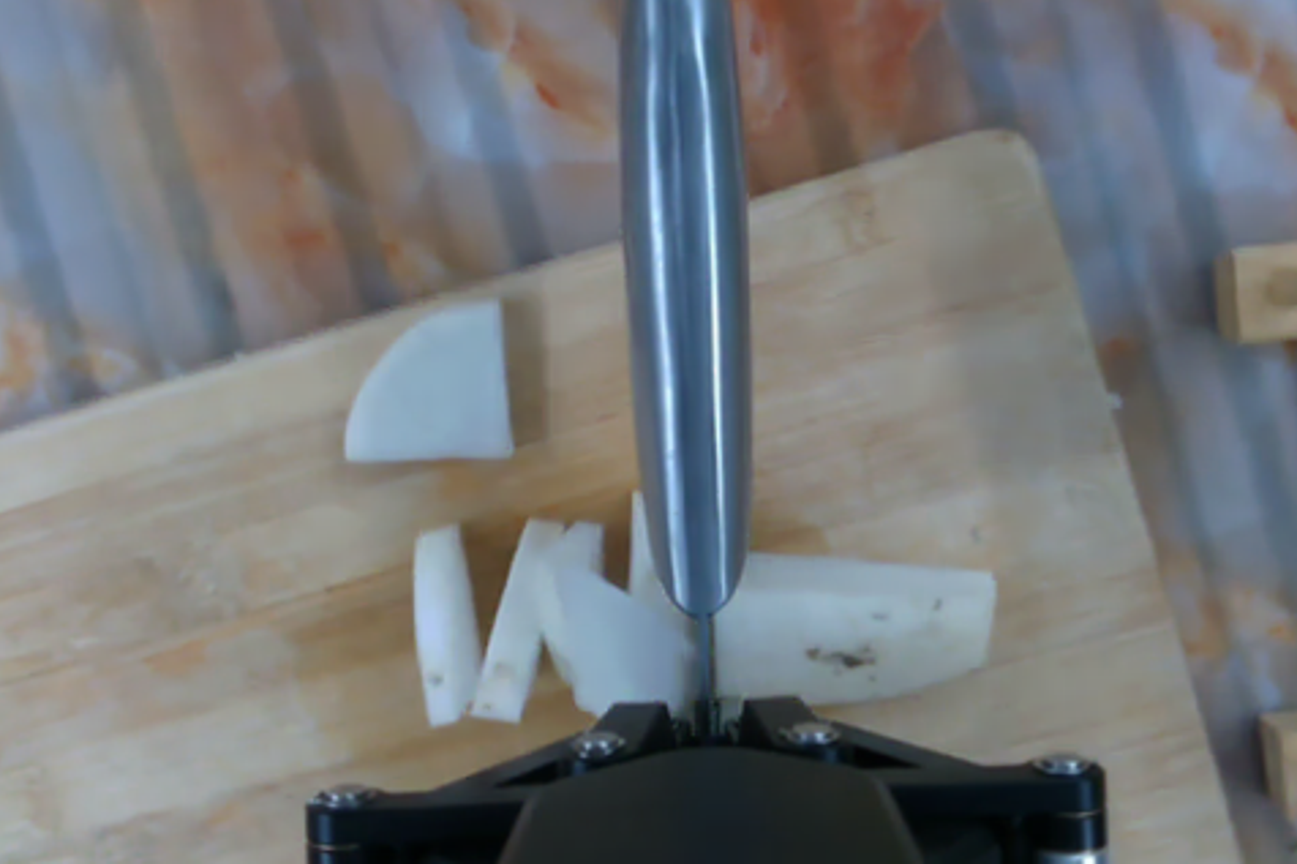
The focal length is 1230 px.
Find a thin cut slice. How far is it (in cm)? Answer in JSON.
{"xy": [843, 630], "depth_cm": 26.7}
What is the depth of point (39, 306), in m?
0.31
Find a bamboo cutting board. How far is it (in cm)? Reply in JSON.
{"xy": [126, 650], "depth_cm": 30.0}
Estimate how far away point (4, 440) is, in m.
0.30
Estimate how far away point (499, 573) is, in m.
0.29
